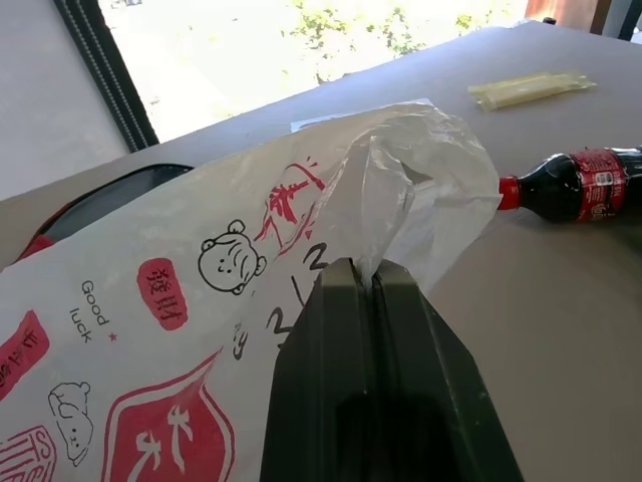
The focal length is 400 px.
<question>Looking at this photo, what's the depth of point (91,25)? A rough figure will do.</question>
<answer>I'd say 0.86 m.</answer>
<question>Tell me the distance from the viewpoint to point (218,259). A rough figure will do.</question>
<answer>Approximately 0.16 m.</answer>
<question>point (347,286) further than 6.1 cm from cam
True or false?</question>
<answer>True</answer>
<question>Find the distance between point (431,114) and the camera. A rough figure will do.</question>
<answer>About 0.13 m from the camera.</answer>
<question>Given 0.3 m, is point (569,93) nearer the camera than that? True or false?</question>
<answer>False</answer>
